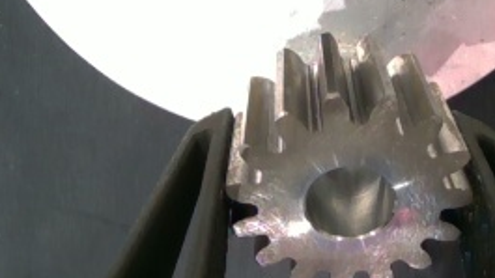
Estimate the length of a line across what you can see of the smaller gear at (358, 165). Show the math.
Actual span ≈ 4.0 cm
Opposite edges: (233, 148), (466, 181)
Span in the image = √((466 - 233)² + (181 - 148)²) = 235 px
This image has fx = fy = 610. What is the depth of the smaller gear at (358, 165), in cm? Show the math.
Depth = focal length × actual span / span in the image = 610 × 4.0 / 235 = 10.4 cm
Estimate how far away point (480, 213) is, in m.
0.099
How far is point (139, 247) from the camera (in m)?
0.087
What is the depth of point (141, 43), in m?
0.147
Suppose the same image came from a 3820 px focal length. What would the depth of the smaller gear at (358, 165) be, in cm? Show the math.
Depth = focal length × actual span / span in the image = 3820 × 4.0 / 235 = 65.0 cm
